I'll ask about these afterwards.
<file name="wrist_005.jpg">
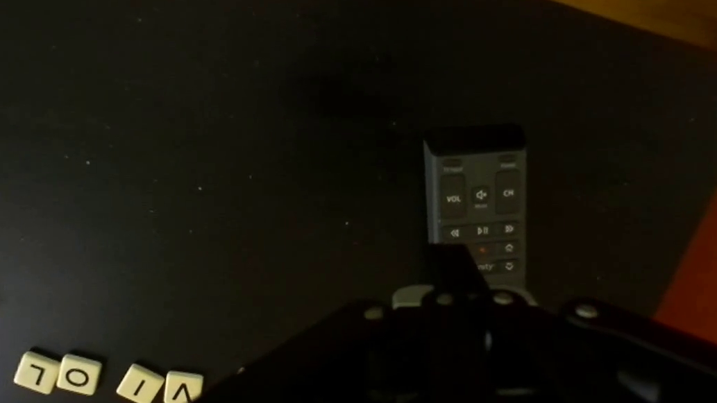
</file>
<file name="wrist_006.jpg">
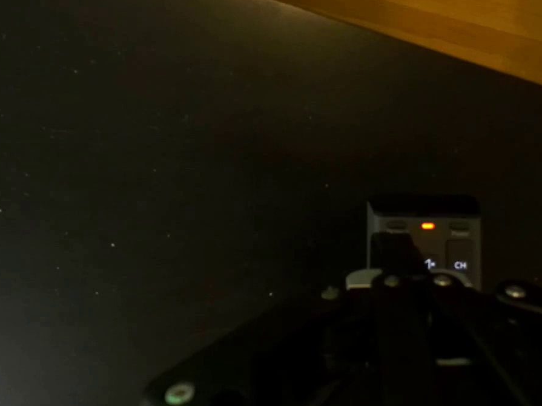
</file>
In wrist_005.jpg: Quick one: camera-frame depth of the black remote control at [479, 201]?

24.1 centimeters

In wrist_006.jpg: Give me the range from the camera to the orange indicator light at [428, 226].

17.6 centimeters

